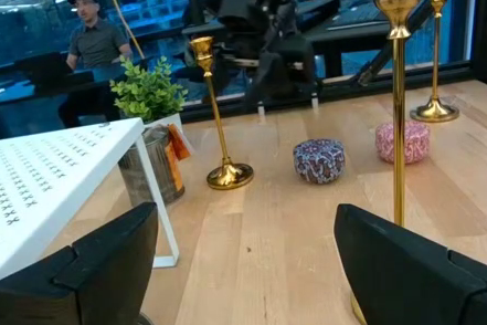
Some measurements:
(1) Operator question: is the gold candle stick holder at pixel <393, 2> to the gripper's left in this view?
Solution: No
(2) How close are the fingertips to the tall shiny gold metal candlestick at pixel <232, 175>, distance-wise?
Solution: It measures 39.0 cm.
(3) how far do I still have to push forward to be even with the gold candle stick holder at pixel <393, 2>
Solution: 11.4 cm forward.
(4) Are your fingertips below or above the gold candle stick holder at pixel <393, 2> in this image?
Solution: In the image, the fingertips are below the gold candle stick holder at pixel <393, 2>.
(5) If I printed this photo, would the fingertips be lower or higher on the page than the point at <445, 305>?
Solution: In the photo, the fingertips appear higher than the point at <445, 305>.
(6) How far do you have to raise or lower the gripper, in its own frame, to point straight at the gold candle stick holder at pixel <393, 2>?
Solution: Move the gripper 6.8 cm up.
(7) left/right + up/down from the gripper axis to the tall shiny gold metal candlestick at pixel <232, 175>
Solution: It's 1.7 cm right and 13.9 cm down.
